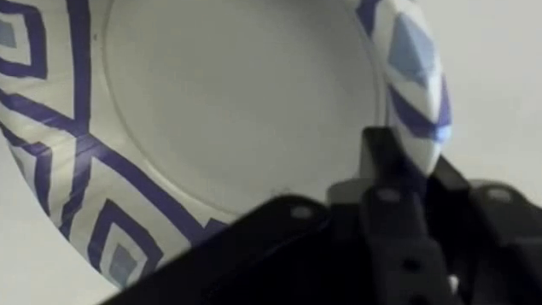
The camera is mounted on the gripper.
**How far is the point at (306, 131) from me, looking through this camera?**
That's 7.8 in.

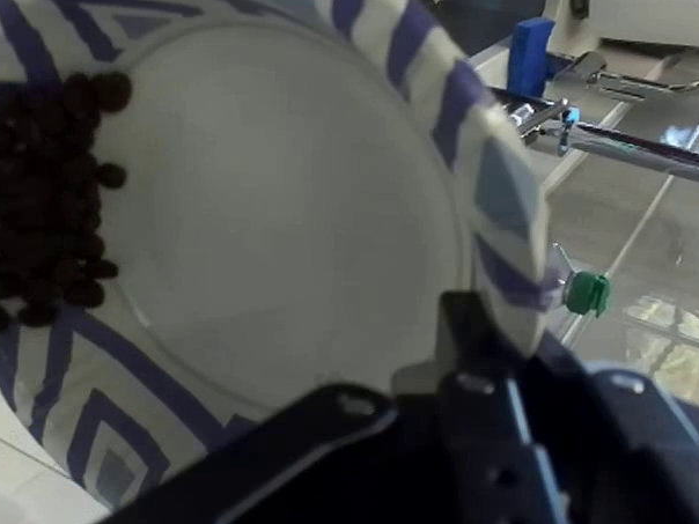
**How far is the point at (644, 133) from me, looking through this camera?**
That's 40.0 in.

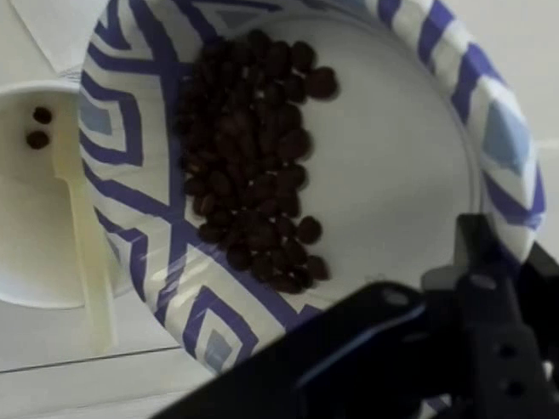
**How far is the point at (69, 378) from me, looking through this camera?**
That's 15.6 in.

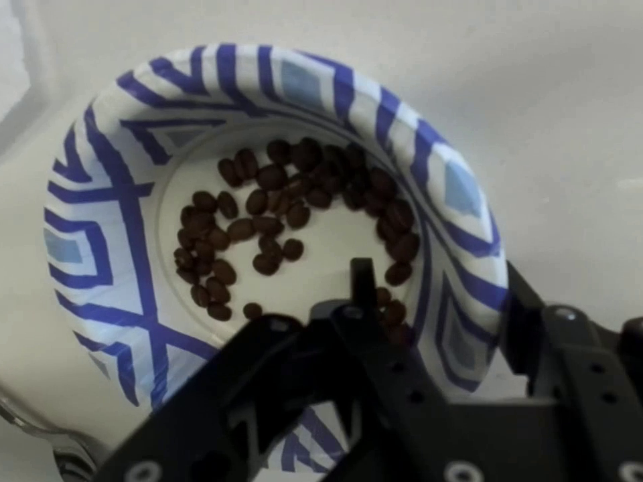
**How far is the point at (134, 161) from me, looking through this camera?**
That's 6.2 in.

